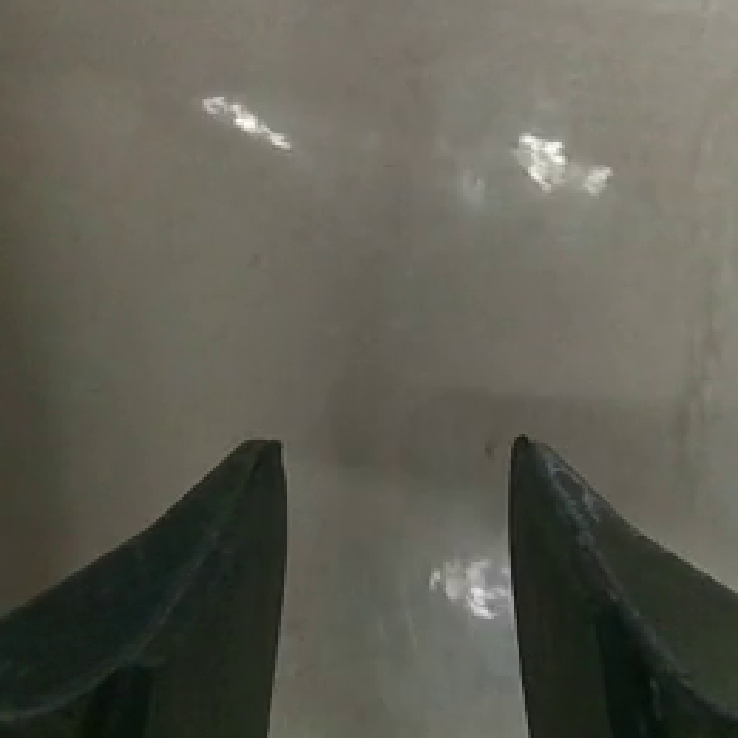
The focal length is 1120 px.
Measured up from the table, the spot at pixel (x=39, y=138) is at 0.0 centimeters.
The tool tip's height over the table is 3.3 centimeters.
